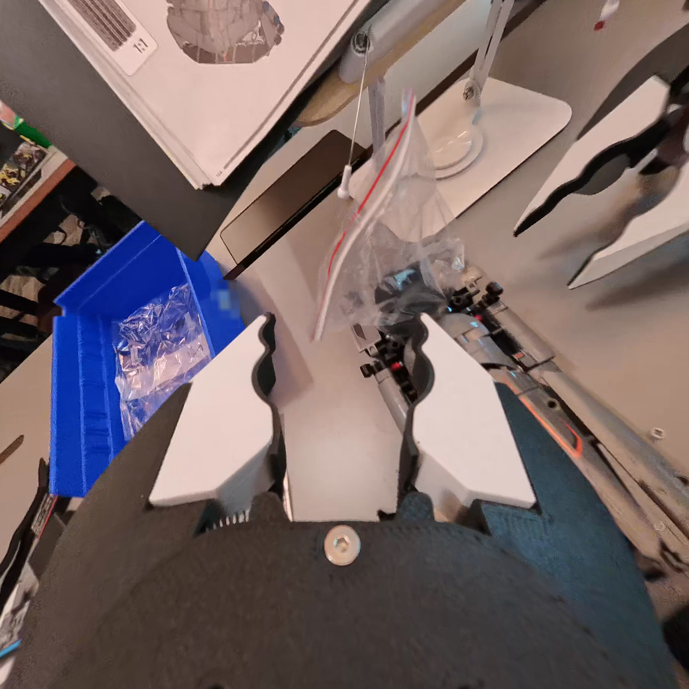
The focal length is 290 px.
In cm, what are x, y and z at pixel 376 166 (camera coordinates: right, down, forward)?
(3.7, -20.5, 33.3)

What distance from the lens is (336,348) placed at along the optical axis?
327 millimetres

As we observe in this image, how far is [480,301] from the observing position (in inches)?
9.44

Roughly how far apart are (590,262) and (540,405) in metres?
0.10

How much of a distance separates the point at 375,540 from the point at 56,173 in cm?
173.1

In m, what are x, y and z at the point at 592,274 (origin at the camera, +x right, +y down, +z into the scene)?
(0.168, -0.048, 0.196)

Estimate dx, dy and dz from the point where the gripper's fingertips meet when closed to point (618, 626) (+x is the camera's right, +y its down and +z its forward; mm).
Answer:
(41, 58, -108)

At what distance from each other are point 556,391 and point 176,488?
20.2cm

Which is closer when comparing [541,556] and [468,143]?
[541,556]

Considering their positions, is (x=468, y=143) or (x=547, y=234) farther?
(x=468, y=143)

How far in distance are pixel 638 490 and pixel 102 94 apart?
41.7cm

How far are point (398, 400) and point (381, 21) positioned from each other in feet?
0.85

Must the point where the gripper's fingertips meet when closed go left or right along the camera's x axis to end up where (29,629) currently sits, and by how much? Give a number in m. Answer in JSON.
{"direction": "left", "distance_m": 0.047}

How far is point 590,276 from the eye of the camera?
19.8cm

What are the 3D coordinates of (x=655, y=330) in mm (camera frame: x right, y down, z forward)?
(241, -11, 224)

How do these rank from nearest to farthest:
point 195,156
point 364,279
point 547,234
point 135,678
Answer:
point 135,678 → point 364,279 → point 195,156 → point 547,234

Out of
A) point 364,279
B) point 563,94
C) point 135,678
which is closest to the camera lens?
point 135,678

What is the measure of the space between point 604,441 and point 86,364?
0.53 metres

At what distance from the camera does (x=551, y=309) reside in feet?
0.84

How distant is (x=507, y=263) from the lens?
285mm

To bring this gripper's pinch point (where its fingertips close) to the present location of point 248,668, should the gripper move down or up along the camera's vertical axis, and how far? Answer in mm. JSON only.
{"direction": "down", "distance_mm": 57}

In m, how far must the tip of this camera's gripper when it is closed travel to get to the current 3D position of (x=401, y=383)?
0.11

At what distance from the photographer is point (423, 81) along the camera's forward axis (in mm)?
423

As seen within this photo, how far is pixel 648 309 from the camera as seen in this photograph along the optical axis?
23.0cm

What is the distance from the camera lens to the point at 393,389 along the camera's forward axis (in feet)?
0.77

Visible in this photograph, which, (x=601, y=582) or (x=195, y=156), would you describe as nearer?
(x=601, y=582)

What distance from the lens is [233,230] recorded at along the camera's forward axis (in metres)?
0.48
